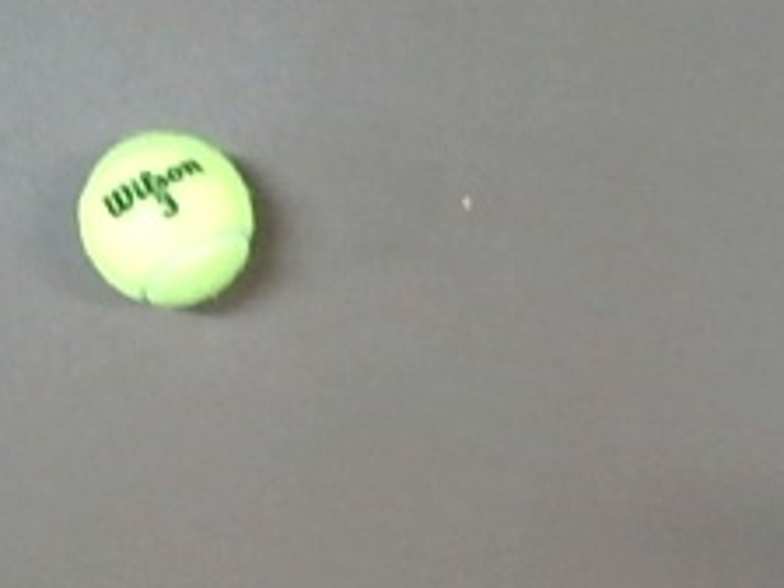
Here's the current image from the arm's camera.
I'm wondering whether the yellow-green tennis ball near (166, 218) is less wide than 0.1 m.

yes

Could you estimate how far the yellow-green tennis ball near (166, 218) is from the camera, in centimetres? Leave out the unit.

51.7

